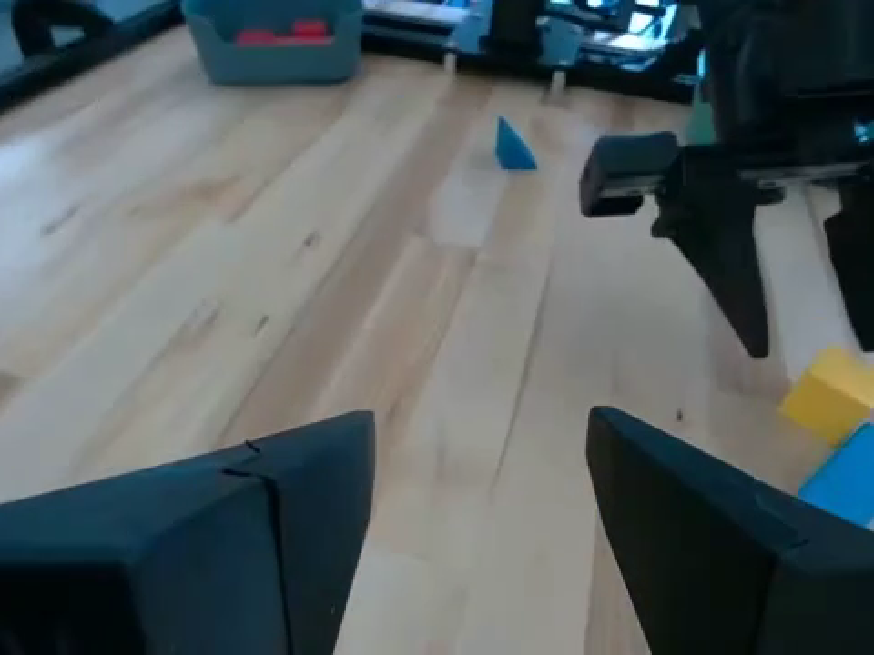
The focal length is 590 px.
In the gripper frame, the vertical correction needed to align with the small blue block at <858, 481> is 0.09 m down.
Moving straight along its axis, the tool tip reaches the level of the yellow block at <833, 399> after 0.14 m.
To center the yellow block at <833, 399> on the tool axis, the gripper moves 0.17 m to the right and 0.06 m down.
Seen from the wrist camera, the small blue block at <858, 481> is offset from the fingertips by 0.17 m to the right.
